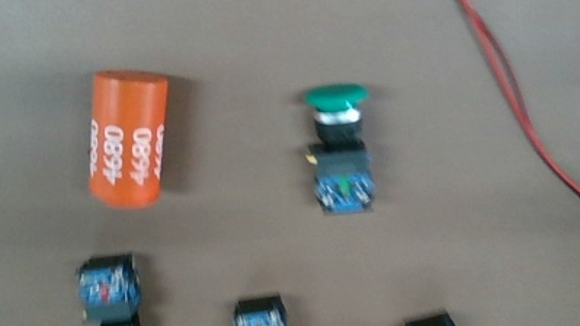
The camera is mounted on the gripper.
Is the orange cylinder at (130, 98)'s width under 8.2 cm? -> Yes
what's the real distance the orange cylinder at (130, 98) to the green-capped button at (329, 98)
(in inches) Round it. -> I get 5 in.
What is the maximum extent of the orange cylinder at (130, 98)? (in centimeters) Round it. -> Best guess, 9 cm.
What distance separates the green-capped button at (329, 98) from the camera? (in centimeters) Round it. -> About 35 cm from the camera.
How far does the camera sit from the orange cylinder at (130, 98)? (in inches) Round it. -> About 14 in.
